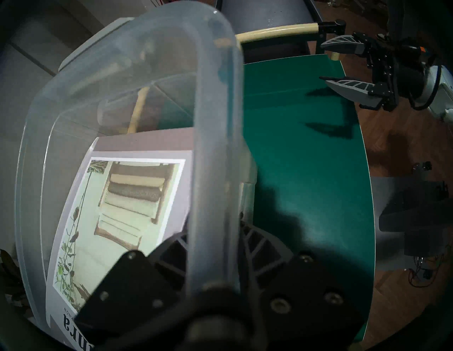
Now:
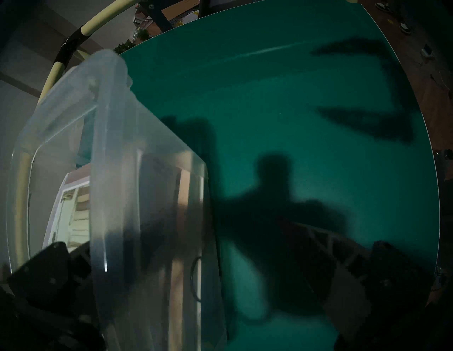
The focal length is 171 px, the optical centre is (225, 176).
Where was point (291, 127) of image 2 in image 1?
[292, 131]
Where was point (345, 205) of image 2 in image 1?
[314, 164]
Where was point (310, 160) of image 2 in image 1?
[300, 146]
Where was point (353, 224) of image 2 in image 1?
[318, 172]
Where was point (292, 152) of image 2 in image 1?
[292, 142]
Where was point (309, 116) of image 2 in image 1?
[301, 126]
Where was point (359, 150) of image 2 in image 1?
[322, 142]
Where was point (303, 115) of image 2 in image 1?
[298, 126]
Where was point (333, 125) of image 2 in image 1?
[311, 131]
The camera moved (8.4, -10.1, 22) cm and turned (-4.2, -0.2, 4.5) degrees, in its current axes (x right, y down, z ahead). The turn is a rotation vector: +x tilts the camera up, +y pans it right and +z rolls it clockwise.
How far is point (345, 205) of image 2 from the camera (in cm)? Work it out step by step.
In image 1: (314, 164)
Lens distortion: too large to triangulate
Depth ≈ 16.3 cm
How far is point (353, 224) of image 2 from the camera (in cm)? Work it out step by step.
In image 1: (318, 172)
Lens distortion: too large to triangulate
Depth ≈ 15.7 cm
